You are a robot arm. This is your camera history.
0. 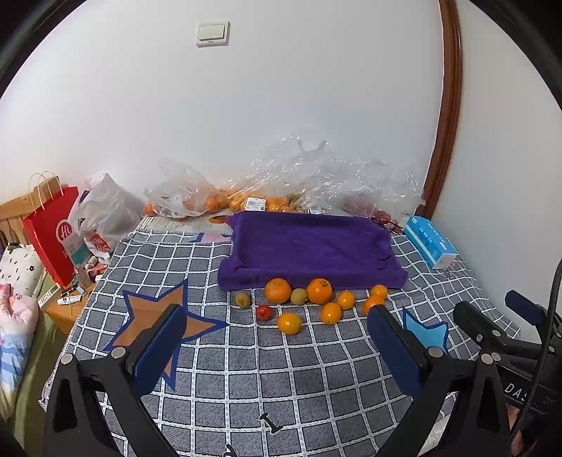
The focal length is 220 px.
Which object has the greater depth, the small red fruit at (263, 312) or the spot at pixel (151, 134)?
The spot at pixel (151, 134)

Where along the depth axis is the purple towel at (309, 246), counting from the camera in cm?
Approximately 46.8 centimeters

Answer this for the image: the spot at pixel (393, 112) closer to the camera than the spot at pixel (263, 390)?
No

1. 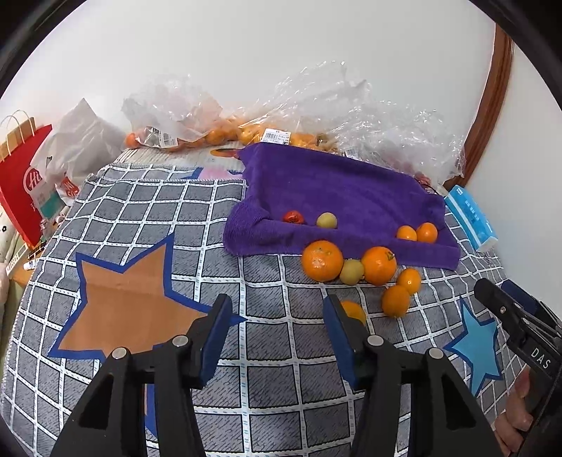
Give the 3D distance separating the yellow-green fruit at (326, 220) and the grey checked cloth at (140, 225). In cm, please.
Approximately 22.3 centimeters

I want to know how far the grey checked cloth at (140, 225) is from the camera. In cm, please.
Approximately 22.1 centimeters

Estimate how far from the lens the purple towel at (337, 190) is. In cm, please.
Approximately 33.7 centimeters

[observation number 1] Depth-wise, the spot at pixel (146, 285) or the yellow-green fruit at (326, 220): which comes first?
The spot at pixel (146, 285)

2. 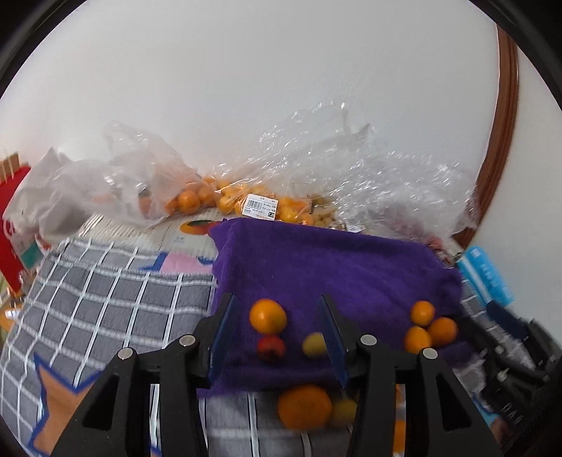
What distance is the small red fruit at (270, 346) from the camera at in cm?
Approximately 16.7 centimeters

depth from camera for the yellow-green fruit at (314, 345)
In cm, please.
Approximately 17.5 centimeters

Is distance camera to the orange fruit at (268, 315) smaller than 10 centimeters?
No

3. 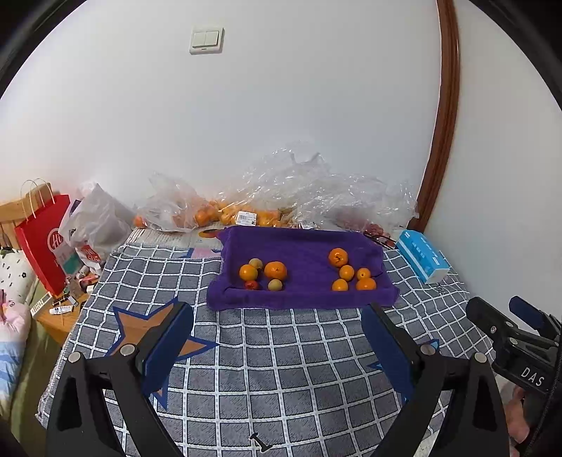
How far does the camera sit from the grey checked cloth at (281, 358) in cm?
Approximately 28.1 centimeters

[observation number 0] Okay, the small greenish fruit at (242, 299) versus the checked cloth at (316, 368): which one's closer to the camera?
The checked cloth

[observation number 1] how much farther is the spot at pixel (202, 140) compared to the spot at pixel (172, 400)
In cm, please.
Approximately 31.4 centimeters

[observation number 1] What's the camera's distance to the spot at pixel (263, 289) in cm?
Approximately 19.6 centimeters

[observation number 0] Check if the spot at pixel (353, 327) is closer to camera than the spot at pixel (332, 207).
Yes

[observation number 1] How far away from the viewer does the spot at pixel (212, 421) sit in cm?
Approximately 11.0 centimeters

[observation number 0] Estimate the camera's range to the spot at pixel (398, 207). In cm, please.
Approximately 60.5 centimeters

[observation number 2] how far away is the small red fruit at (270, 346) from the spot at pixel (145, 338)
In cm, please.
Approximately 12.0 centimeters

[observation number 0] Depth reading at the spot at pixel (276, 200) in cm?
Approximately 56.6 centimeters

